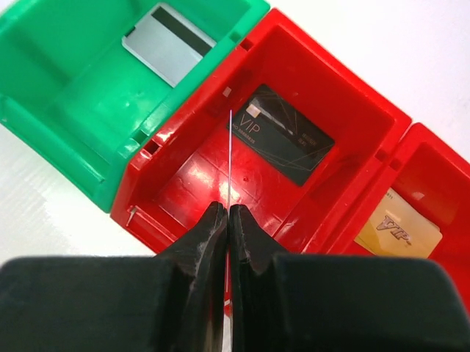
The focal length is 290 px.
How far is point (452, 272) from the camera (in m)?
0.227
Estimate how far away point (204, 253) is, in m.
0.080
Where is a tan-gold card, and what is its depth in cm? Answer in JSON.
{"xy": [397, 231], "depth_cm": 24.3}
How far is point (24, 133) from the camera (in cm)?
20.4
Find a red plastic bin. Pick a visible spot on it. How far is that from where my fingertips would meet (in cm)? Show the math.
Where the fingertips would meet: at (228, 209), depth ≈ 14.9 cm
Red plastic bin: at (177, 175), depth ≈ 24.6 cm
Ahead = object depth - fingertip depth = 24.6 - 14.9 = 9.7 cm
Right of the fingertips ≈ -4.5 cm
Down from the fingertips ≈ -1.7 cm
Distance = √(ahead² + right² + down²) = √(9.7² + (-4.5)² + (-1.7)²) = 10.8 cm
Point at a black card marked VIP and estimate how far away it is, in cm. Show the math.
Pixel: (268, 124)
Opposite edges: (244, 105), (318, 165)
Span in the image = √((318 - 244)² + (165 - 105)²) = 95 px
Actual span ≈ 8.4 cm
Depth = focal length × actual span / span in the image = 290 × 8.4 / 95 = 25.6 cm
